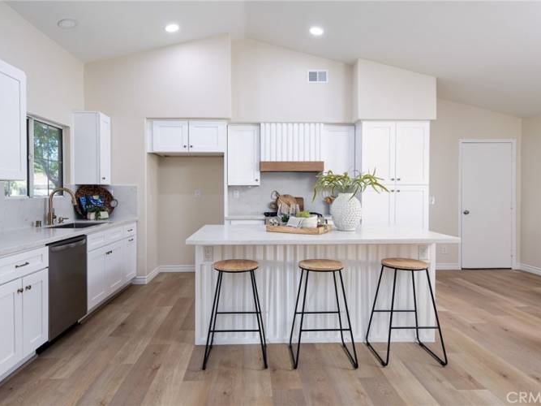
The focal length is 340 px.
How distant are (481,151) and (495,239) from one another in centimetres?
139

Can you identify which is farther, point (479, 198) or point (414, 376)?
point (479, 198)

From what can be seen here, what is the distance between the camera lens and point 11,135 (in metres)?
2.59

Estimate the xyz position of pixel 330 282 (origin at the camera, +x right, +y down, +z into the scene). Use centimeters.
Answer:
(49, 64, 271)

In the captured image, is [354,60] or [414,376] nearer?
[414,376]

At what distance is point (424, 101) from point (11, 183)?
472cm

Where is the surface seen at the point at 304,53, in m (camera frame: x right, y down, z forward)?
(0.48, -2.07, 4.66)

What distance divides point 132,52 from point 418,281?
4.34 m

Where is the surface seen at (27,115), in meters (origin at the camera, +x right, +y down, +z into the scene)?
(-2.39, -0.86, 3.43)

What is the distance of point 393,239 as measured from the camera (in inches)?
93.8

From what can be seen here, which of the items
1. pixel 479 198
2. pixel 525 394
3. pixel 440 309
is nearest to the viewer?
pixel 525 394

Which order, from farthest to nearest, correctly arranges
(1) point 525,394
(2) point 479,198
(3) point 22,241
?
(2) point 479,198 > (3) point 22,241 > (1) point 525,394

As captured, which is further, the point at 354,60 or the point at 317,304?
the point at 354,60

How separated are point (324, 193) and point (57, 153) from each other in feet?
11.2

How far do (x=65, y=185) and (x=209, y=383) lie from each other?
3099mm

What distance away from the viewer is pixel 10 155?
2582mm

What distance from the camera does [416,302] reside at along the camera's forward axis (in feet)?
8.76

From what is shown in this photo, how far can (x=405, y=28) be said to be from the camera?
3.53 meters

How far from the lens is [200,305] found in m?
2.65

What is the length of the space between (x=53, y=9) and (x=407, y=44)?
3.65 m

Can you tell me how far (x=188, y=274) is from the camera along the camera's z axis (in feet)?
16.4

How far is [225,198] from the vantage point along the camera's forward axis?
4671mm

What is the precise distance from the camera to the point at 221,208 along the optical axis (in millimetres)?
5173
